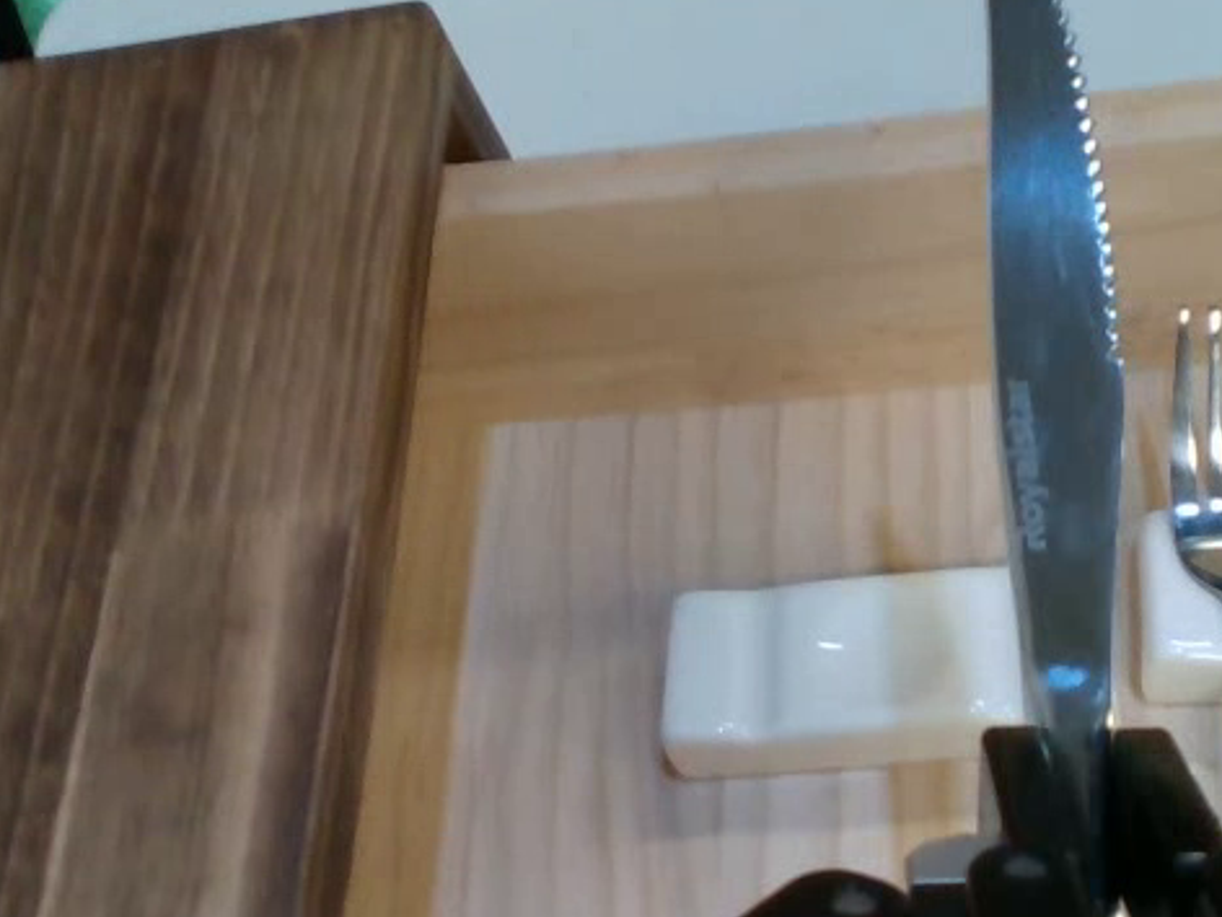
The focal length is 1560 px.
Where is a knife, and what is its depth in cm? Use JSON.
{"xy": [1049, 234], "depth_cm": 17.4}
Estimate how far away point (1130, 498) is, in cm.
38.8
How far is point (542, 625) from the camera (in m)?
0.407
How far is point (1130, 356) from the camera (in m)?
0.397
